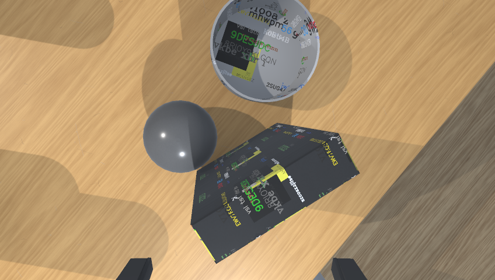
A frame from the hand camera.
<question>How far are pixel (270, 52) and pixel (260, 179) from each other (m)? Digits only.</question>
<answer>0.154</answer>
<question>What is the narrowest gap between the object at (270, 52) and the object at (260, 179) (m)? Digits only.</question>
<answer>0.020</answer>
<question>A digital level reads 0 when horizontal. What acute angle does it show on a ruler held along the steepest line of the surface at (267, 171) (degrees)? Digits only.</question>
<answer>90</answer>
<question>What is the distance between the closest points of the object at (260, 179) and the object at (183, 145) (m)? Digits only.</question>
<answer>0.006</answer>
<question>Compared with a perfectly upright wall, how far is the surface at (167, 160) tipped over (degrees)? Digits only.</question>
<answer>52</answer>
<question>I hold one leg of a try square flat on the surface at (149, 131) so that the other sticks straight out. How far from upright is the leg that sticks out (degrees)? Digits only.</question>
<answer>52</answer>
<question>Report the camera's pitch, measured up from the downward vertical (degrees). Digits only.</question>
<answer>10</answer>
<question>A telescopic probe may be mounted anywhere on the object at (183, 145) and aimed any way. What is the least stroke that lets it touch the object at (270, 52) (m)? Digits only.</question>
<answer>0.025</answer>
